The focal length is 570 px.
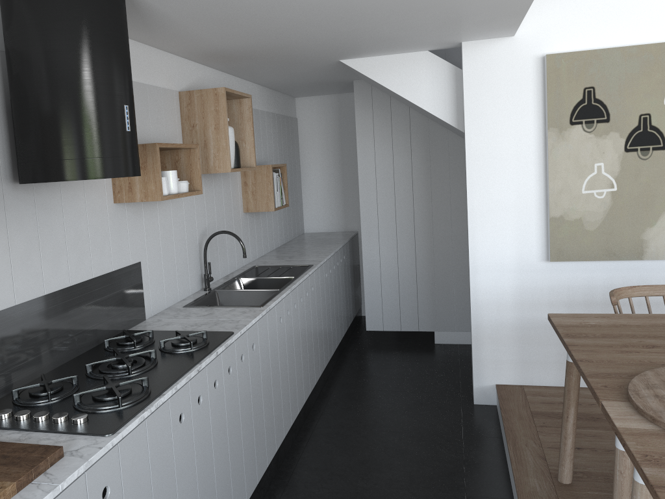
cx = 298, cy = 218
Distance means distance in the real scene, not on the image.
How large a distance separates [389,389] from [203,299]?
5.19ft

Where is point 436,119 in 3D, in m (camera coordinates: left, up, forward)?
(-0.98, 0.71, 4.09)

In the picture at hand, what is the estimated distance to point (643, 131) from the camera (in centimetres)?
324

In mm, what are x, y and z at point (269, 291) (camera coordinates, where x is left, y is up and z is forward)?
(173, -428, 3383)

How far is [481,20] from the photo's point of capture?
2.95m

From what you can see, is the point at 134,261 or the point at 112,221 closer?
the point at 112,221

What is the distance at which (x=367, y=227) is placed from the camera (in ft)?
16.4

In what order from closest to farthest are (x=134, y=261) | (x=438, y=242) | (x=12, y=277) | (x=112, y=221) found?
(x=12, y=277) < (x=112, y=221) < (x=134, y=261) < (x=438, y=242)

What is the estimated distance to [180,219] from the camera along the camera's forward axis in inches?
130

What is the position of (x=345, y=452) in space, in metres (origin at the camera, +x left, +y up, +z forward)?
(-0.26, -1.31, 3.21)

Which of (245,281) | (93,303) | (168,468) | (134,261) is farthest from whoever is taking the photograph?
(245,281)

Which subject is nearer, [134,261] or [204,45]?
[134,261]

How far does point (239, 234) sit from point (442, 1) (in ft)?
7.40

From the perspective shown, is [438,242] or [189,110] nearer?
[189,110]

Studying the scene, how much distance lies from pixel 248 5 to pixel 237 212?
77.9 inches

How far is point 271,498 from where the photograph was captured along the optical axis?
9.22 feet

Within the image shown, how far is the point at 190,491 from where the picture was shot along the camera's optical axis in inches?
80.7

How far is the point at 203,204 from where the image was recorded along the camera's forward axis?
11.8ft

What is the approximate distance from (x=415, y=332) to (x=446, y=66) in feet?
8.47

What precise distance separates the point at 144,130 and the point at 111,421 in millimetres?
1635

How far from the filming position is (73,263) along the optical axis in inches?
92.5

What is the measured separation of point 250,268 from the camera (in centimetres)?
411

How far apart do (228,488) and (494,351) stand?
200 cm
